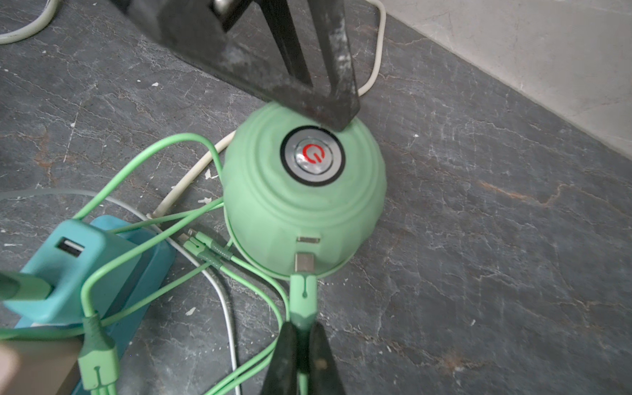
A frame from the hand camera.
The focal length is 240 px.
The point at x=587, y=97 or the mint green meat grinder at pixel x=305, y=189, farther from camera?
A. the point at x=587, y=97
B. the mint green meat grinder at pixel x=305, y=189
A.
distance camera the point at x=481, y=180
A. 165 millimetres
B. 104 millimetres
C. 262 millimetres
C.
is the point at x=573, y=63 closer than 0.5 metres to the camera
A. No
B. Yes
B.
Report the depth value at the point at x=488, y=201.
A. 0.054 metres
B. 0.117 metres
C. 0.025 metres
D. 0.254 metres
D.
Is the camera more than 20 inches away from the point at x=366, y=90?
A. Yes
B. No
B.
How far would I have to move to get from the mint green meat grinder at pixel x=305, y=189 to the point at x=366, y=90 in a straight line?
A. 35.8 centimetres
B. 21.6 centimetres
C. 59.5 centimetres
B.
